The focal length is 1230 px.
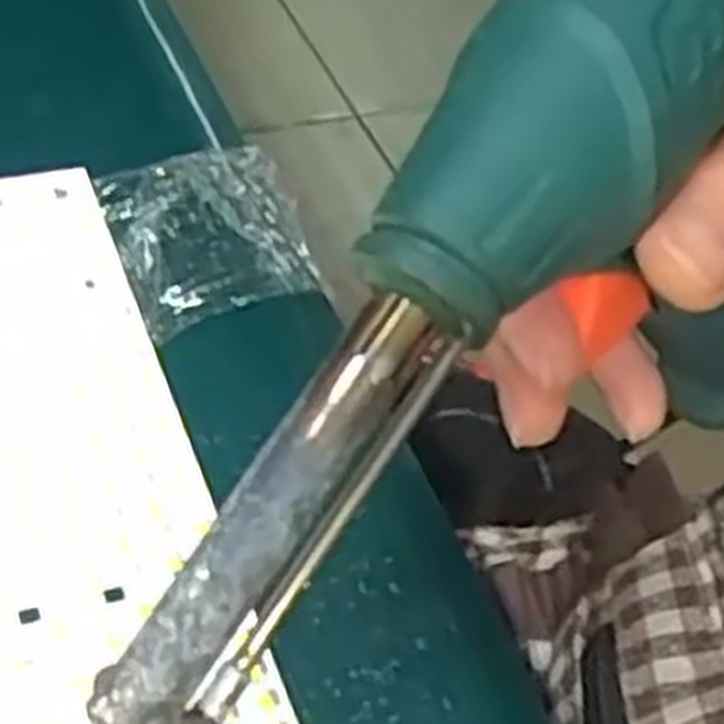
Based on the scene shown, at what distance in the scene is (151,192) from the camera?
0.319 m

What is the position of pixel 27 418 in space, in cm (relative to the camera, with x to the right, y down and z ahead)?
(-7.7, 1.3, 27.6)

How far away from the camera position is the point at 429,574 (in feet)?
0.903

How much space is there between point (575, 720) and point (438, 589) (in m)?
0.077

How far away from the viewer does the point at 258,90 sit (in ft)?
4.732

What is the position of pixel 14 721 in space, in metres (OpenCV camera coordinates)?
(-0.067, 0.070, 0.234)

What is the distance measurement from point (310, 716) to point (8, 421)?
9.3 centimetres

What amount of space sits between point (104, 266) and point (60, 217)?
0.070 feet

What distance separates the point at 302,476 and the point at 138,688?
0.042 m

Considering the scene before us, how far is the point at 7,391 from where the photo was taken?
278mm

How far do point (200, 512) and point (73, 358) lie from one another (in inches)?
1.98

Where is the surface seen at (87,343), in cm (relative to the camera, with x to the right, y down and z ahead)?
(-6.7, -0.4, 29.2)

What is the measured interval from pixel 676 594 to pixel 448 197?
16.6cm

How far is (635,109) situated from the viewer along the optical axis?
204 mm

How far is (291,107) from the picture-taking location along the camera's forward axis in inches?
57.19

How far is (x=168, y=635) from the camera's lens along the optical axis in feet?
0.632

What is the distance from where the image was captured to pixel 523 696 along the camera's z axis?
0.264 metres

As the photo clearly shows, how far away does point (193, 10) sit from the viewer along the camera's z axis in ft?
5.002
